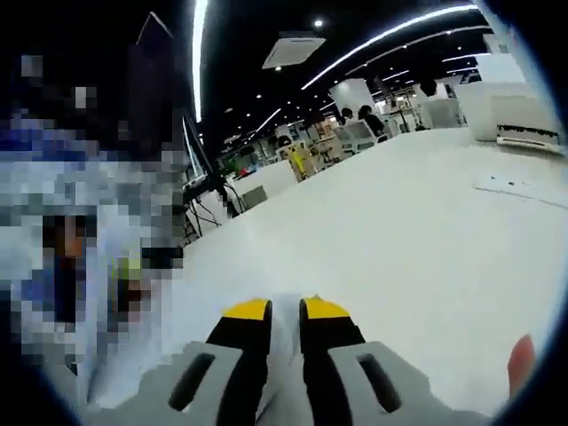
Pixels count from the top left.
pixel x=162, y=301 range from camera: 21.5 centimeters
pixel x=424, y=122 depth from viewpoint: 143.2 centimeters
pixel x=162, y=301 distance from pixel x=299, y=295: 21.8 centimeters
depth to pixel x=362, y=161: 48.7 centimeters
